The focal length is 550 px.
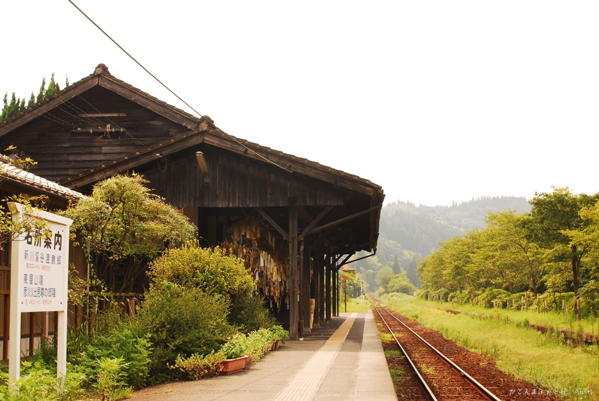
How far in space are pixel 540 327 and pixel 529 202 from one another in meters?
8.15

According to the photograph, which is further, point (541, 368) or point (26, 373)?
point (541, 368)

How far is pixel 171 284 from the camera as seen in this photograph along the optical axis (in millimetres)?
10180

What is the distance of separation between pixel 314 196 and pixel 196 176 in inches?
130

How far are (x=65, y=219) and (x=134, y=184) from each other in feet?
12.2

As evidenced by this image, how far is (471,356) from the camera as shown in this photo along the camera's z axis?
15125 millimetres

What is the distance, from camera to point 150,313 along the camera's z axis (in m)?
9.22

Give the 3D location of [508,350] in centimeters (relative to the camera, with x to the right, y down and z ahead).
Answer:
(575, 413, 1513)

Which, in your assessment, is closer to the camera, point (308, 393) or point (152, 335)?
point (308, 393)

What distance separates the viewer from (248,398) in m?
7.02

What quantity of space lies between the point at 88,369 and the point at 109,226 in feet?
10.8

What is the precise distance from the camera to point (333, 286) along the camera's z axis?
1321 inches

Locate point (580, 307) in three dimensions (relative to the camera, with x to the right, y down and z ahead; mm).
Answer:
(10652, 4057, 20875)

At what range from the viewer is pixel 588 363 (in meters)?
12.0

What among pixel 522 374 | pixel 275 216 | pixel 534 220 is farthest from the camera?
pixel 534 220

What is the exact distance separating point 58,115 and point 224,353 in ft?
44.8

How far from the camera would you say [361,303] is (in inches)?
3000

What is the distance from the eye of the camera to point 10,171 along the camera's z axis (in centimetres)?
768

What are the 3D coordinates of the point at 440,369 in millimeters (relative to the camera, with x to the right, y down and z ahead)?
(3179, 3807, 12445)

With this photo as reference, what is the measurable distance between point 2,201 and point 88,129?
10.7 m

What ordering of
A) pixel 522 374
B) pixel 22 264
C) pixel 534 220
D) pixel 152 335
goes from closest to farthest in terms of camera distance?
pixel 22 264 → pixel 152 335 → pixel 522 374 → pixel 534 220

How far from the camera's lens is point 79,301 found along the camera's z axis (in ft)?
30.2
